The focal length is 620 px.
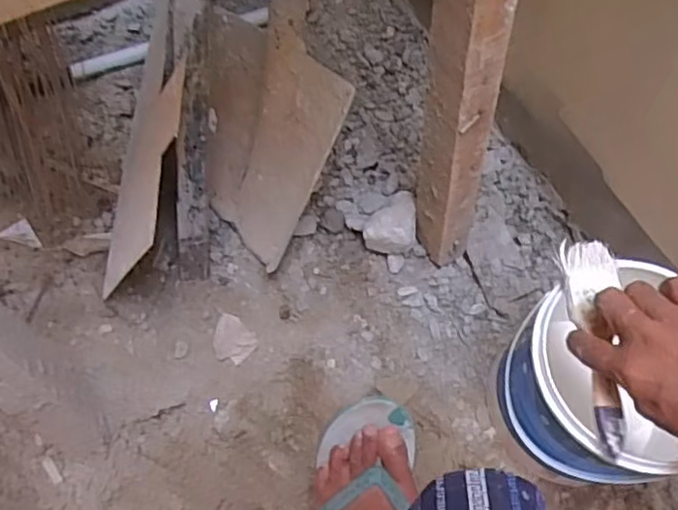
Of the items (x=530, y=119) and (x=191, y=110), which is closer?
(x=191, y=110)

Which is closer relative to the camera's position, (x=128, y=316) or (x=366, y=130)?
(x=128, y=316)

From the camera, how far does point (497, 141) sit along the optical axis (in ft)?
2.688

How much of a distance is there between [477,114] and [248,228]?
1.076ft

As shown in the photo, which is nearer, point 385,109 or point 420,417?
point 420,417

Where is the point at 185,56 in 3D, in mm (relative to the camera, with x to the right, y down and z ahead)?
(-153, -197, 616)

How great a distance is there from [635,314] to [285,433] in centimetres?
42.1

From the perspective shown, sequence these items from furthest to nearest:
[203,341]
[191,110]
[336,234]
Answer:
[336,234], [203,341], [191,110]

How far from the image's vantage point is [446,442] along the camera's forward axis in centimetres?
69.5

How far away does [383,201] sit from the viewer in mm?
783

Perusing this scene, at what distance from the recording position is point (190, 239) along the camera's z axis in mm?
720

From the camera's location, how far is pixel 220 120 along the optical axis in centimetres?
77.3

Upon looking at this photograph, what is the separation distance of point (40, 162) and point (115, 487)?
38.6 cm

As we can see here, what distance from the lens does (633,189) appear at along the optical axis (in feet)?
2.102

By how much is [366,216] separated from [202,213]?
0.650 ft

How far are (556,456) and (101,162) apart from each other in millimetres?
636

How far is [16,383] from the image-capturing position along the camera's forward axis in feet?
1.647

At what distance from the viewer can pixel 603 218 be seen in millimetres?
708

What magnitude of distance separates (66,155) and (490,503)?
2.085 feet

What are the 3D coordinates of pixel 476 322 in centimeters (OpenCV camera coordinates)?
(16.6, 8.2, 74.8)

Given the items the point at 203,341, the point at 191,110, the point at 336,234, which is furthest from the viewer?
the point at 336,234

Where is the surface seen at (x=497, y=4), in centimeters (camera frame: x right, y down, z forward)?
(11.7, -18.6, 45.9)

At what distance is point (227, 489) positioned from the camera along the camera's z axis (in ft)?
2.311
